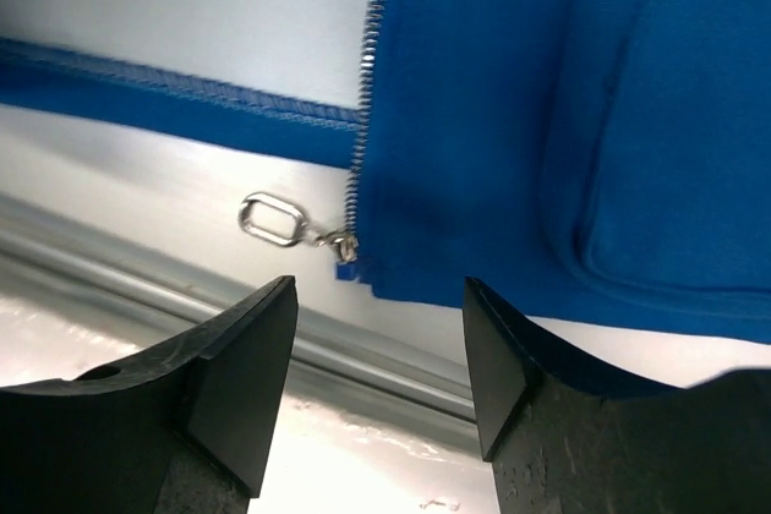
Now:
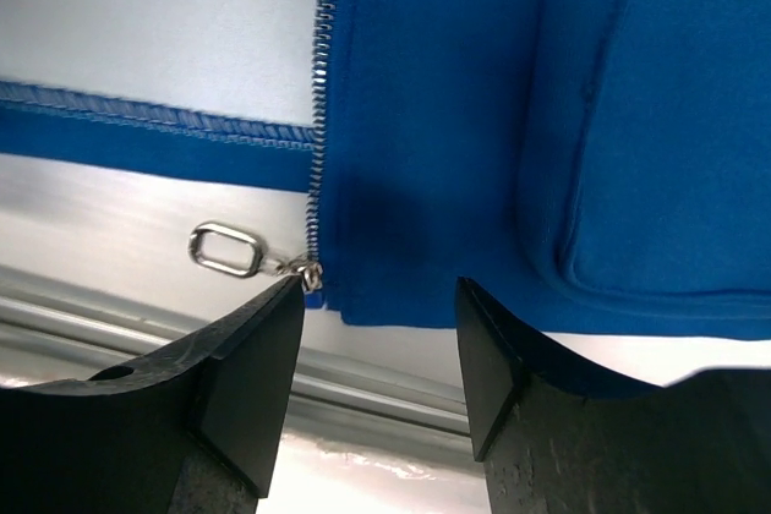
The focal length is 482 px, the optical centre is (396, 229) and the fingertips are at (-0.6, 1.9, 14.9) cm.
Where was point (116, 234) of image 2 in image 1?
[178, 198]
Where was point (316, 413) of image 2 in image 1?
[339, 387]
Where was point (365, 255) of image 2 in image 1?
[398, 231]
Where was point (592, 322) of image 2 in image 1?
[610, 312]
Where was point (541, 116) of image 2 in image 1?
[565, 107]
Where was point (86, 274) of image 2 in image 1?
[147, 236]
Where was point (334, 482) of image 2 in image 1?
[351, 456]
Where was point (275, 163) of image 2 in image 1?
[323, 140]
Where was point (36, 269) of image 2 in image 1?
[105, 229]
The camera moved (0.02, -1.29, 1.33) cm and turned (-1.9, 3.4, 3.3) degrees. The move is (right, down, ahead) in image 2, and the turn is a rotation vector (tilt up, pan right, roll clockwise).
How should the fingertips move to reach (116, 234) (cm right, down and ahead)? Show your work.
Match in image 1: (178, 198)
Lens distortion: small
With the camera's turn undone = (178, 198) rotated by (1.9, -3.4, -3.3) degrees = (140, 195)
Parallax in y = 195 - 234 = -39 px
Pixels from centre = 195 - 229 = -34 px
Depth = (focal length · move down - pixels from centre · move ahead) / parallax = (482 · (-1.29) - (-34) · 1.33) / (-39) = (-621.78 - (-45.22)) / (-39) = -576.56 / (-39) = 14.8 cm
Right of the camera = (x - centre x) · depth / focal length = (116 - 396) · 14.8 / 482 = -8.6 cm
Down from the camera = (y - centre y) · depth / focal length = (234 - 229) · 14.8 / 482 = 0.2 cm
From the fingertips = (right, down, depth) - fingertips = (-8.6, 0.2, 14.8) - (-0.6, 1.9, 14.9) = (-8.0, -1.7, -0.1) cm
If I closed now, would that point be between the fingertips? no
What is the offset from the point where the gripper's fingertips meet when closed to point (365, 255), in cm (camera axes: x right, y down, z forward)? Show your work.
Match in image 1: (398, 231)
Lens distortion: small
With the camera's turn undone = (398, 231) rotated by (1.9, -3.4, -3.3) degrees = (369, 216)
Parallax in y = 216 - 255 = -39 px
Pixels from centre = 216 - 229 = -13 px
Depth = (focal length · move down - pixels from centre · move ahead) / parallax = (482 · (-1.29) - (-13) · 1.33) / (-39) = (-621.78 - (-17.29)) / (-39) = -604.49 / (-39) = 15.5 cm
Right of the camera = (x - centre x) · depth / focal length = (365 - 396) · 15.5 / 482 = -1.0 cm
Down from the camera = (y - centre y) · depth / focal length = (255 - 229) · 15.5 / 482 = 0.8 cm
From the fingertips = (right, down, depth) - fingertips = (-1.0, 0.8, 15.5) - (-0.6, 1.9, 14.9) = (-0.4, -1.1, 0.6) cm
If I closed now, would that point be between the fingertips? maybe
